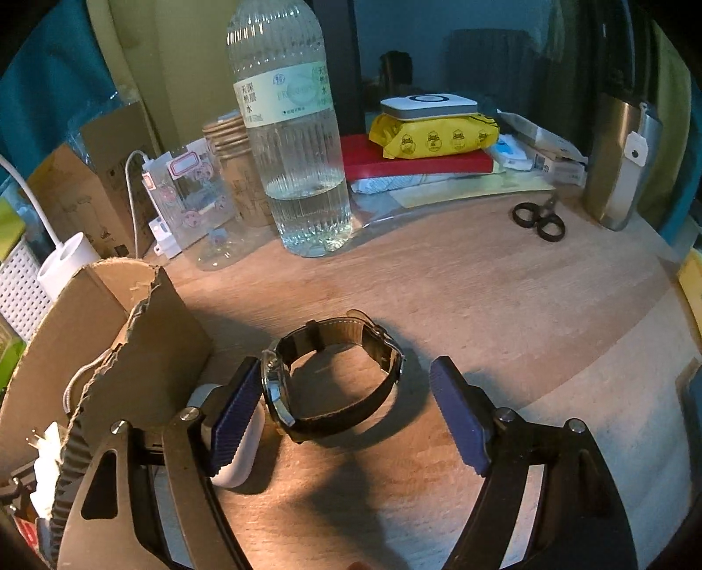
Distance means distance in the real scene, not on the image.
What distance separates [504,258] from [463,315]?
70 millimetres

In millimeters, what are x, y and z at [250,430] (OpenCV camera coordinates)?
(-44, 66, 106)

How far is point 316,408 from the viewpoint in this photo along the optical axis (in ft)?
0.42

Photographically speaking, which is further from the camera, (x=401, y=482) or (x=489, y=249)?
(x=489, y=249)

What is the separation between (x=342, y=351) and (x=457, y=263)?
10.7 centimetres

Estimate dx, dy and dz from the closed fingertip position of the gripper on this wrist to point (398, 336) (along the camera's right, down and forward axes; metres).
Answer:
(0.029, -0.008, 0.024)

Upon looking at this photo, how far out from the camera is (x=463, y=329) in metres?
0.15

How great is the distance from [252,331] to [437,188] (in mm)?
219

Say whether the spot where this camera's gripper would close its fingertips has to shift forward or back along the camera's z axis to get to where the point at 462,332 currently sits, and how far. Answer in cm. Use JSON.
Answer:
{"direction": "forward", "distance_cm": 1.9}

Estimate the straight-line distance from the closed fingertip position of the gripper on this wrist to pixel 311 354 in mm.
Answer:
31

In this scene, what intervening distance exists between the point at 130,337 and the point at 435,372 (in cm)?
13.3

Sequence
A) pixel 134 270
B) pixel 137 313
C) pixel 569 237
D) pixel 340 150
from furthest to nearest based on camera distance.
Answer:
pixel 569 237 > pixel 340 150 > pixel 134 270 > pixel 137 313

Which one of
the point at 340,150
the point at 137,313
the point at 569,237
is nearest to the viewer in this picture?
the point at 137,313

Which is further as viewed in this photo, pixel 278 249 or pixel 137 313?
pixel 278 249

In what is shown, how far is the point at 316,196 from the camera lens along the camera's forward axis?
17.5cm

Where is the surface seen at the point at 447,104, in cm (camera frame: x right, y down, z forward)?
(9.8, -17.9, 20.6)

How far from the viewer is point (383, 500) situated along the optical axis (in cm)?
9.3

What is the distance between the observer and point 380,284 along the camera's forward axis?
183mm

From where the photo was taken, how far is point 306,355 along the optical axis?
0.498ft

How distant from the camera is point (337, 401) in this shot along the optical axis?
0.13 meters

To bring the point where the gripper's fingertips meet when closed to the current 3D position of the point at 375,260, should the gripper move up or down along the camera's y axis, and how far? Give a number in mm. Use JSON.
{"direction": "up", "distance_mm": 56}

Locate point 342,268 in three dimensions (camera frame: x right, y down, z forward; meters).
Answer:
(-0.003, -0.014, 0.198)

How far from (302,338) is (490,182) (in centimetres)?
25.6

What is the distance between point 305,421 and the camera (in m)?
0.10

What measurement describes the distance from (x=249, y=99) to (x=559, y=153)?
350 millimetres

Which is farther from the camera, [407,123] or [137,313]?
[407,123]

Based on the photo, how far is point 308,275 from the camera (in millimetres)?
197
